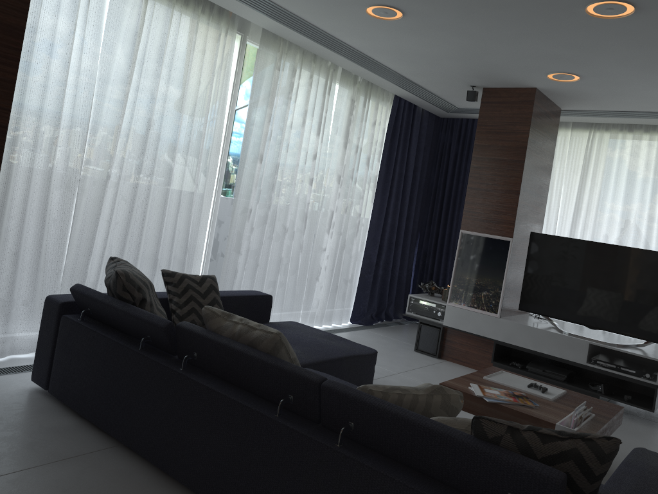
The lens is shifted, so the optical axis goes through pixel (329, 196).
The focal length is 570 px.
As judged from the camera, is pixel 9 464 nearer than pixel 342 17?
Yes

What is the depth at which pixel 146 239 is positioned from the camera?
4116 mm

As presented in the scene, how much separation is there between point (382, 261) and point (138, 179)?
329cm

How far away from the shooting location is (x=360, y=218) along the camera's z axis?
6.11 m

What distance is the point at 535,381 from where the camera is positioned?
353 cm

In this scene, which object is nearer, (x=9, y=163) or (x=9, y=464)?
(x=9, y=464)

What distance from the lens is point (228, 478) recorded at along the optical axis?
2.10 meters

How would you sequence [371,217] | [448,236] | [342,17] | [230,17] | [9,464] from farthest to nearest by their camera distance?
[448,236] > [371,217] > [230,17] > [342,17] > [9,464]

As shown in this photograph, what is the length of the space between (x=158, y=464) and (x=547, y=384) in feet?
7.85

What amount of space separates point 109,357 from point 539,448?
1910 millimetres

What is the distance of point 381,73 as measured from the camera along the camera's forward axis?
211 inches

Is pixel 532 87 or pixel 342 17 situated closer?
pixel 342 17

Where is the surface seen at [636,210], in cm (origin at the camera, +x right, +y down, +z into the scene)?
(315, 14, 581)

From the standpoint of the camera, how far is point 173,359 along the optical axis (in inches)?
97.5

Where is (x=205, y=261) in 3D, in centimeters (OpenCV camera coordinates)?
(-100, 53, 462)

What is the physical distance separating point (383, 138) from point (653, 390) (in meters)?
3.39

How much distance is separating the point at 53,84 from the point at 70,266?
45.4 inches

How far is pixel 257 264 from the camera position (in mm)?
4884

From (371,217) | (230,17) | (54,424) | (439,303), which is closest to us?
(54,424)

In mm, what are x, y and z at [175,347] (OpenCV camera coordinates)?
(-679, 667, 2514)

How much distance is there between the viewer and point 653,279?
443 centimetres

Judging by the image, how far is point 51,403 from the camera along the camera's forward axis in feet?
9.44

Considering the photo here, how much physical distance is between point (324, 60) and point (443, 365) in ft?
9.74
